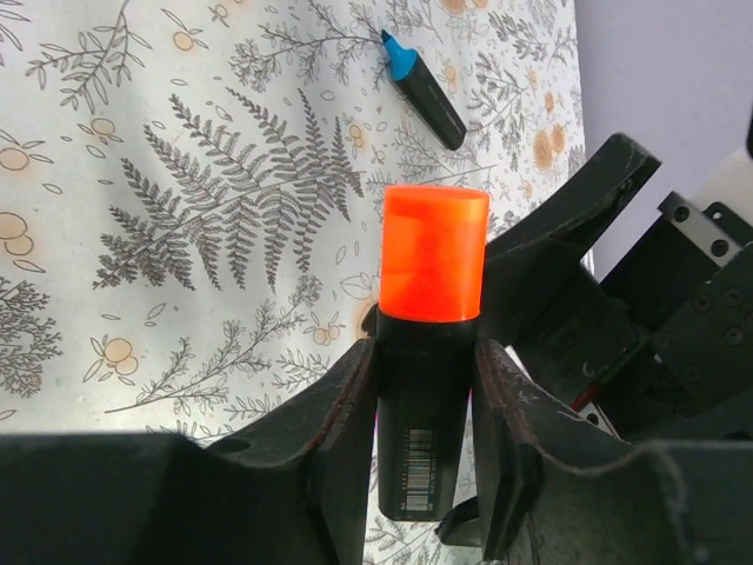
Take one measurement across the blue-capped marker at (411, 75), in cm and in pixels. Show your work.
Actual size ≈ 9.6 cm
Opposite edges: (381, 30), (459, 147)
Size in the image = √((459 − 381)² + (147 − 30)²) = 141 px
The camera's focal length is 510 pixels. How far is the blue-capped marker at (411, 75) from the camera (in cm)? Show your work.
Depth = focal length × actual size / size in the image = 510 × 9.6 / 141 = 34.7 cm
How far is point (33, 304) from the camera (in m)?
0.185
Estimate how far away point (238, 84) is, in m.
0.247
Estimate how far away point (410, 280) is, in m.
0.125
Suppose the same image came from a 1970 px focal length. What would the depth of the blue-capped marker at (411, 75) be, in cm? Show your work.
Depth = focal length × actual size / size in the image = 1970 × 9.6 / 141 = 134.1 cm
